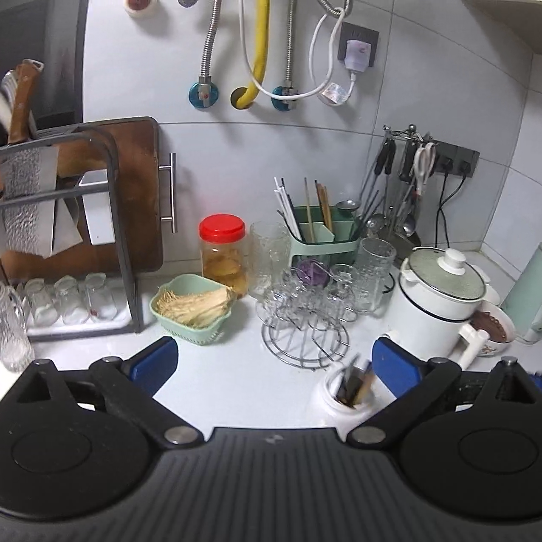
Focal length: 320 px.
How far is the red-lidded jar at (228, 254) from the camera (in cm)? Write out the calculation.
True size ≈ 8.5 cm
Edges: (201, 256), (244, 254)
Size in the image = √((244 - 201)² + (256 - 254)²) = 43 px
Distance from the camera = focal length · true size / size in the image = 320 · 8.5 / 43 = 63.3 cm
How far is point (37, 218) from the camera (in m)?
0.386
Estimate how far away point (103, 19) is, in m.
0.363
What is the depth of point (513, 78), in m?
0.650
